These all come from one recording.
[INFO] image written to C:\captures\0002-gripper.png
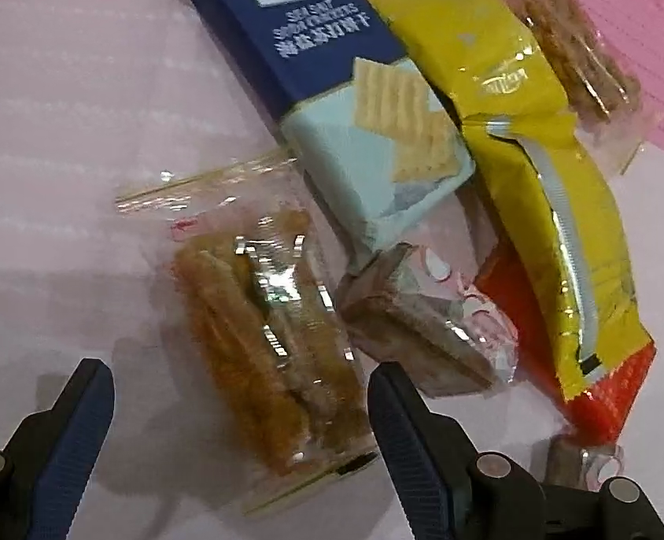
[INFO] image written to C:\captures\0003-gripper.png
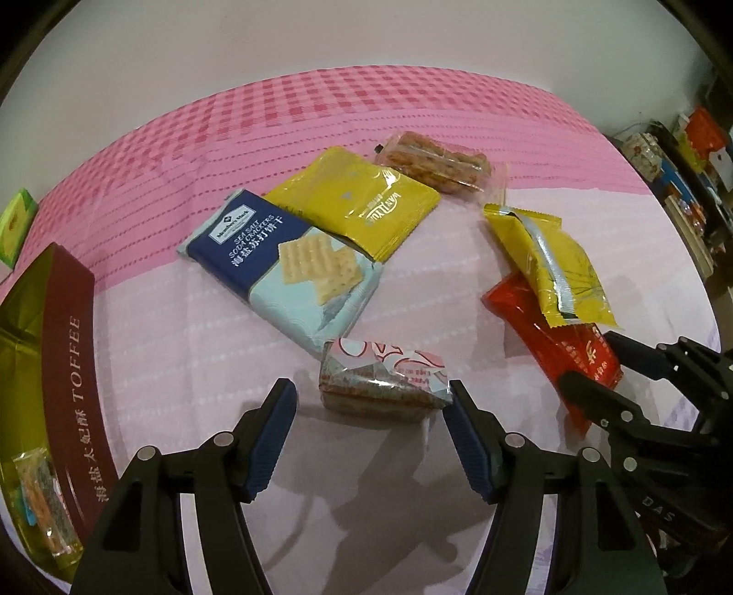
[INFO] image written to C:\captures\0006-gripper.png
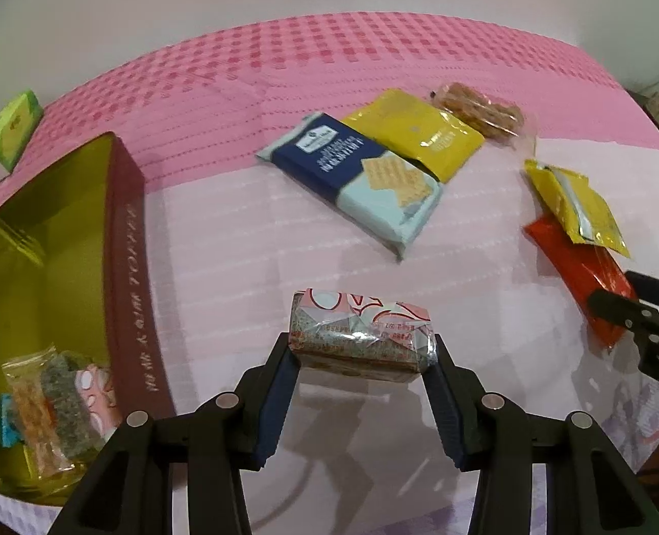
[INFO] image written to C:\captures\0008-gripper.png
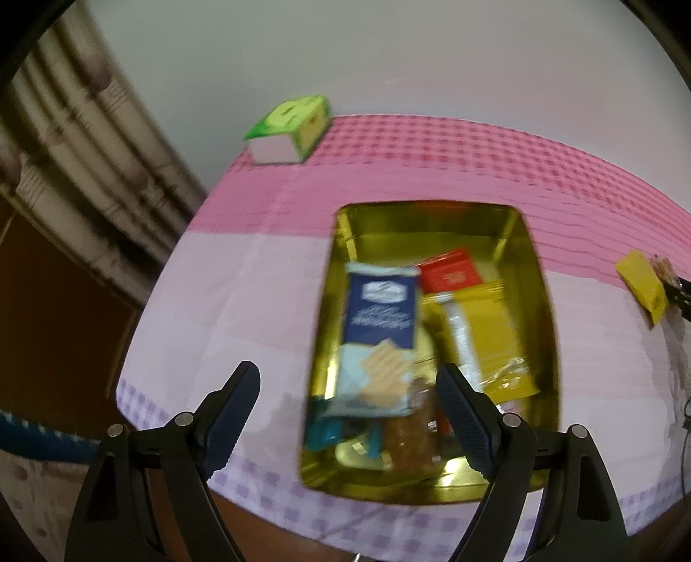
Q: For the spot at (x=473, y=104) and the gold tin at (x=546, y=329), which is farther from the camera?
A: spot at (x=473, y=104)
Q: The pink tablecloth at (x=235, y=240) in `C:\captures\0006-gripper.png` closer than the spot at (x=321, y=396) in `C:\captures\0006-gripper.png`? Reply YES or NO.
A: NO
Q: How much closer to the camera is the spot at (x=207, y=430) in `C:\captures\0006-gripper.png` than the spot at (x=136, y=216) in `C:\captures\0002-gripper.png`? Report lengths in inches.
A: 2.6
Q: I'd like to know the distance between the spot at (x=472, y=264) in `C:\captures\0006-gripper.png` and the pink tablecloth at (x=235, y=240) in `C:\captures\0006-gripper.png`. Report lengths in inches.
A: 5.8
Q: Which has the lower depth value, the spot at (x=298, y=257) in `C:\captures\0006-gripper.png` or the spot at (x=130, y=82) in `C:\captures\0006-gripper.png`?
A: spot at (x=298, y=257) in `C:\captures\0006-gripper.png`
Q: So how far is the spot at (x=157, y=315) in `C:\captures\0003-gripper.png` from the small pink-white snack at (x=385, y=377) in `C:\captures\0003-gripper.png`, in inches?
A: 5.6
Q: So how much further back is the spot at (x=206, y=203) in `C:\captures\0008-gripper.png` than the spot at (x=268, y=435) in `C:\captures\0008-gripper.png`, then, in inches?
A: 6.8
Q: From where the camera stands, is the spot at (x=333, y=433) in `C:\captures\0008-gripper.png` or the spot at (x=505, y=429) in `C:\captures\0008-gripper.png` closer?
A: spot at (x=505, y=429) in `C:\captures\0008-gripper.png`
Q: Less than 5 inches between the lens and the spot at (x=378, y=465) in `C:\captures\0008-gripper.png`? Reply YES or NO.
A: NO
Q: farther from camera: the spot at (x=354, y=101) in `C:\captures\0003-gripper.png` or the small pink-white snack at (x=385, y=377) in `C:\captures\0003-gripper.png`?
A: spot at (x=354, y=101) in `C:\captures\0003-gripper.png`
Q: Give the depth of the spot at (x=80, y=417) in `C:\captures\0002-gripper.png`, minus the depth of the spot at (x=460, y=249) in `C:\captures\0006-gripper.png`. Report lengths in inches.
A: -4.1
